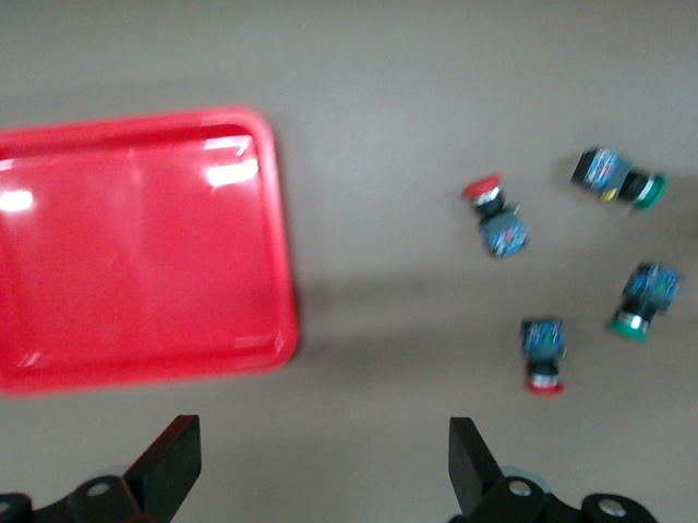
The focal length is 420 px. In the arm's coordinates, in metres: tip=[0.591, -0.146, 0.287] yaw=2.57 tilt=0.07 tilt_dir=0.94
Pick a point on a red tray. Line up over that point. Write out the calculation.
Red tray: pixel (144, 255)
Spot straight below the gripper: (344, 280)
Error right in the image ≈ -0.211 m
Error up in the image ≈ 0.031 m
Image right, in the arm's axes = (cos(yaw), sin(yaw)) = (cos(2.57), sin(2.57)) = (-0.841, 0.541)
Image up, in the arm's axes = (-sin(yaw), cos(yaw)) = (-0.541, -0.841)
Move = error right × image right + error up × image up = -0.211 × (-0.841, 0.541) + 0.031 × (-0.541, -0.841) = (0.161, -0.140) m
Target = tip + move = (0.591, -0.146) + (0.161, -0.140) = (0.752, -0.286) m
Distance to move = √(0.161² + (-0.140)²) = 0.213 m
Lined up before the move (within 0.02 m)? 0.213 ≥ 0.02, so no
